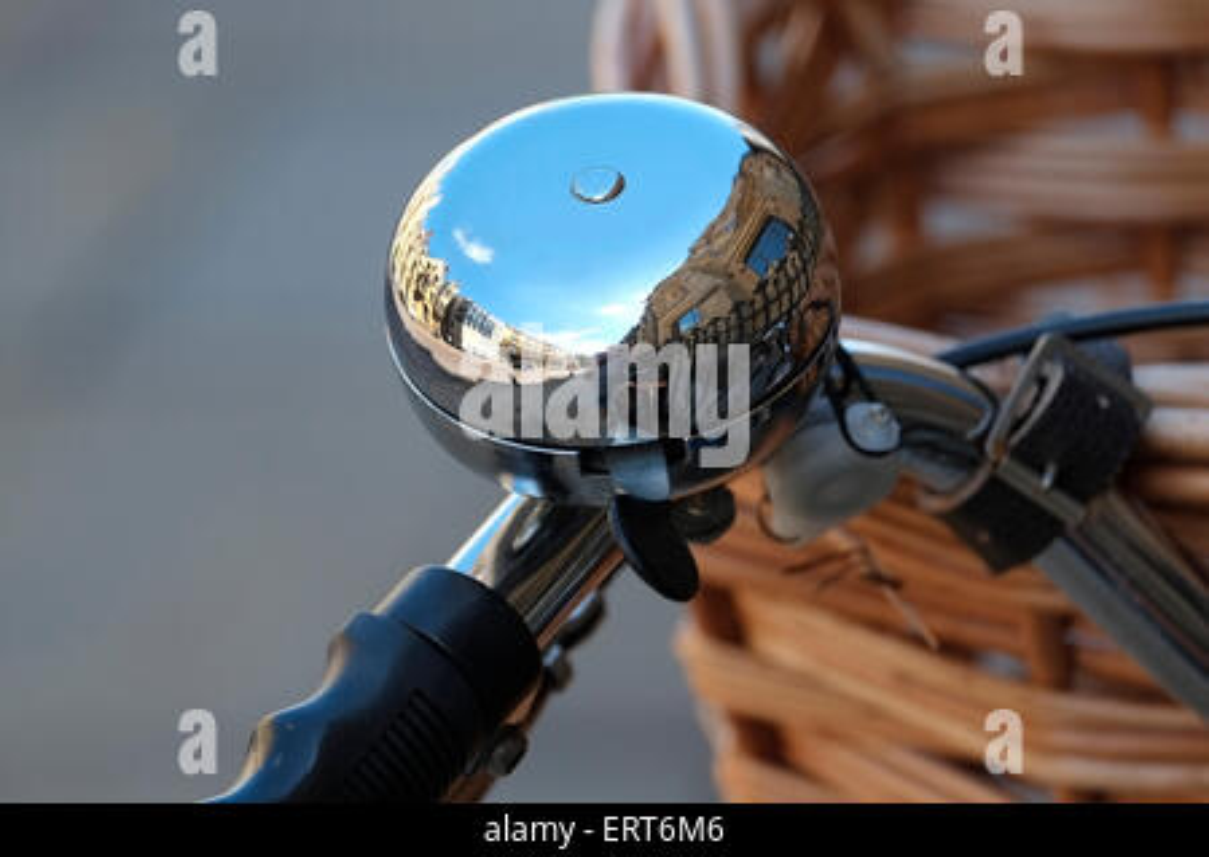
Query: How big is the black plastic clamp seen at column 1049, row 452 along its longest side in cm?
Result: Roughly 3.8cm.
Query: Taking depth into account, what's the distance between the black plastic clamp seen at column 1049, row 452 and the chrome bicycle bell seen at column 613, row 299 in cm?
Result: Roughly 9.4cm.
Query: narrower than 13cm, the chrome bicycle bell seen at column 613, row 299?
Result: Yep.
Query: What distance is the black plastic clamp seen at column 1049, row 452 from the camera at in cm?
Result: Roughly 45.4cm.
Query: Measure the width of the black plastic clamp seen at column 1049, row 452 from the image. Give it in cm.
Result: Roughly 2.0cm.
